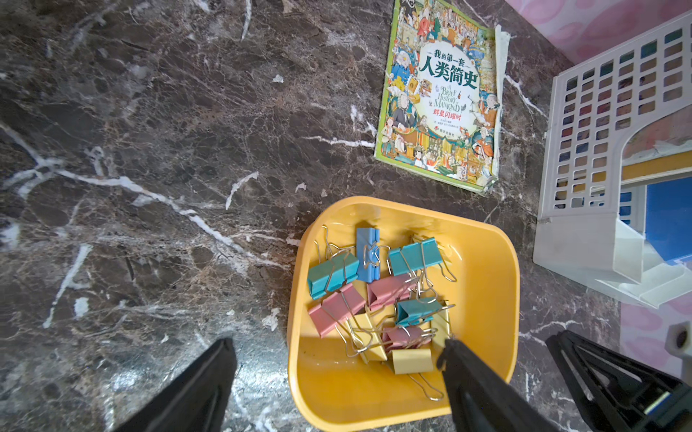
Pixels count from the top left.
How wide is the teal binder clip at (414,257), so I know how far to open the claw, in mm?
~26 mm
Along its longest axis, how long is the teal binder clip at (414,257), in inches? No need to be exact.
~2 in
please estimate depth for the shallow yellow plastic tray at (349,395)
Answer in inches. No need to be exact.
~8 in
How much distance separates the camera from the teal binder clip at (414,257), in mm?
~257 mm
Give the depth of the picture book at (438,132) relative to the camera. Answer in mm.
~307 mm
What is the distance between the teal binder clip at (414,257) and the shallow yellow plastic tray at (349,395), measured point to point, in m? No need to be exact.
~0.13 m
